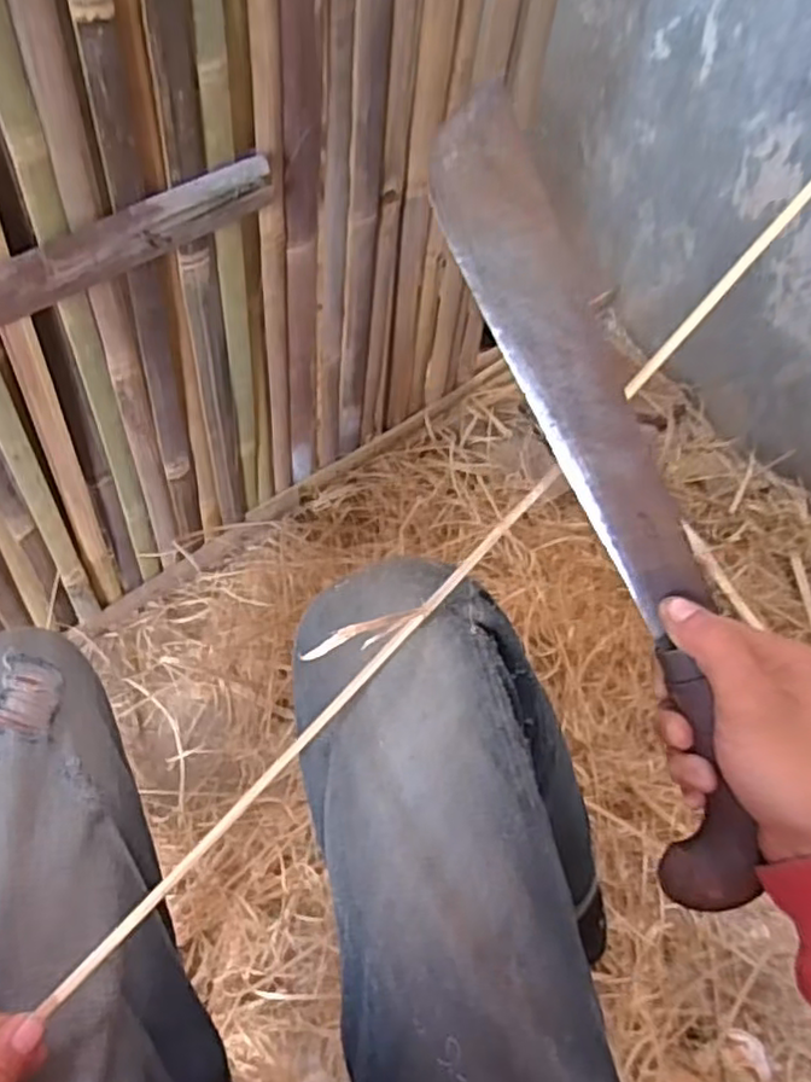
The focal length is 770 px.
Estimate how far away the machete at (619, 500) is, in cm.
37.0
